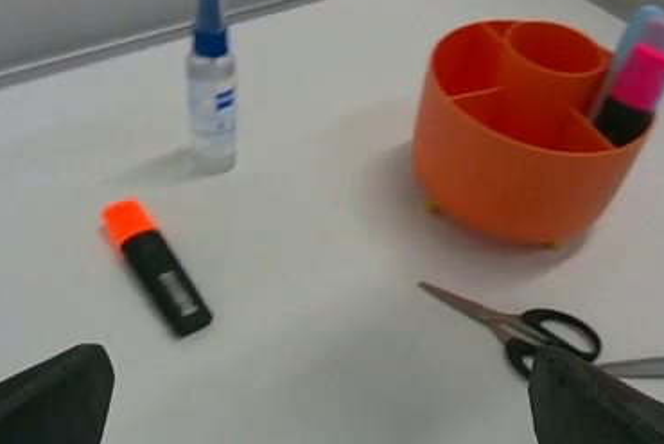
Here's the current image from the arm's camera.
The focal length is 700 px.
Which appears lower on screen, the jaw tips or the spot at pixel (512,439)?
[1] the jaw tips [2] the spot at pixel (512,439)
[2]
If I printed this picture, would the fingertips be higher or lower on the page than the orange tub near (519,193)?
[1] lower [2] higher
[1]
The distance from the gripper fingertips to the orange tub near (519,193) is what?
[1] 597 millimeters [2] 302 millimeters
[2]
